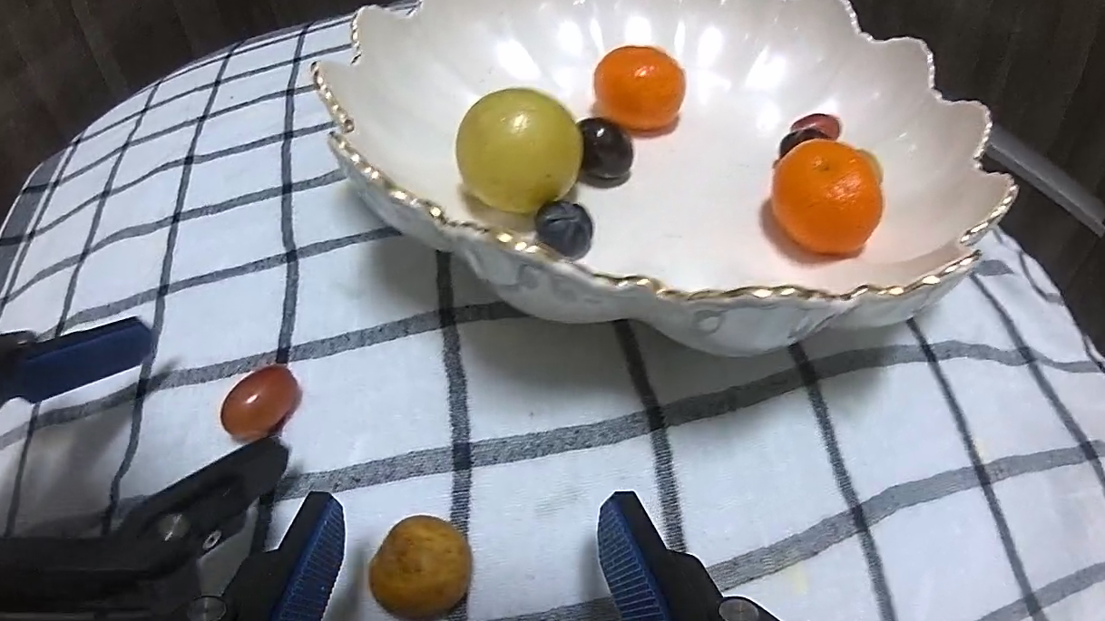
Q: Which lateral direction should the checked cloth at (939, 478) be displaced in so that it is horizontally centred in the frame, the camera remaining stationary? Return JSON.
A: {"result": "left"}
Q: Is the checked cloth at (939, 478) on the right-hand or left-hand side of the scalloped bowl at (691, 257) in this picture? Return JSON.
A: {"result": "right"}
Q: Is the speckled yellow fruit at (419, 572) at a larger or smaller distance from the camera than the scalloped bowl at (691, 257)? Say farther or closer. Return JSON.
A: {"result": "closer"}
